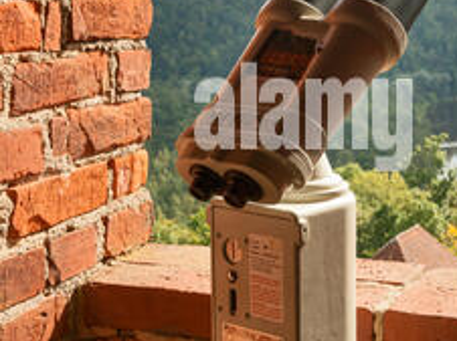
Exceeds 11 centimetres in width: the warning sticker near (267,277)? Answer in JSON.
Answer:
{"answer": false}
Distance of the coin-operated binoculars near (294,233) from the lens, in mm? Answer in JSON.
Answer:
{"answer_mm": 1768}
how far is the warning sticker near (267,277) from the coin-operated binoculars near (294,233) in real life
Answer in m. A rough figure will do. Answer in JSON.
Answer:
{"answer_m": 0.08}
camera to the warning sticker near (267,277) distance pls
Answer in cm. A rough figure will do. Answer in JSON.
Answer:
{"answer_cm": 180}
